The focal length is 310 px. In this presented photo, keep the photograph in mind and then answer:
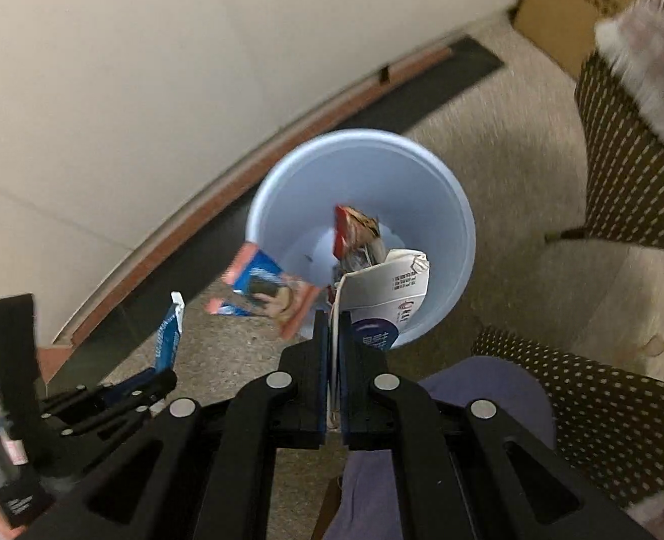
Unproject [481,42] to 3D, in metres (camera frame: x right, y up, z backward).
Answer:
(0.436, 0.643, -0.641)

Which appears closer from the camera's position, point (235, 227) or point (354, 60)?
point (354, 60)

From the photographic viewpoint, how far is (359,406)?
2.98 inches

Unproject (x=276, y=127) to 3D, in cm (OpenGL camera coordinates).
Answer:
(-10.5, 26.4, -53.3)

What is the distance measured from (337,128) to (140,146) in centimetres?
41.5

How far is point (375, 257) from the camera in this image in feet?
1.531

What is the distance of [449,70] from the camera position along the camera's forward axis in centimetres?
62.9

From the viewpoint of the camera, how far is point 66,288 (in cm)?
44.0

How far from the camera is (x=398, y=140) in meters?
0.320

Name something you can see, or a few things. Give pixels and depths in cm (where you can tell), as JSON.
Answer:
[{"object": "purple trouser leg", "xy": [382, 477]}, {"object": "red packet", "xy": [354, 230], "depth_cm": 47.6}, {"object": "dark dotted chair", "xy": [634, 174]}]

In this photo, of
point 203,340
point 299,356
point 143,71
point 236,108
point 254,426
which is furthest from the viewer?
point 203,340

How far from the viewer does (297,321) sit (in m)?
0.291

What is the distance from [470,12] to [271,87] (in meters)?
0.586

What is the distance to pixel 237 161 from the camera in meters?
0.540

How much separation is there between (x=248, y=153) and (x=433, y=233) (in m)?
0.370

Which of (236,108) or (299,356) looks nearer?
(299,356)

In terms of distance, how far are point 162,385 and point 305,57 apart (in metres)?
0.486

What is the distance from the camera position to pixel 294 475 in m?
0.517
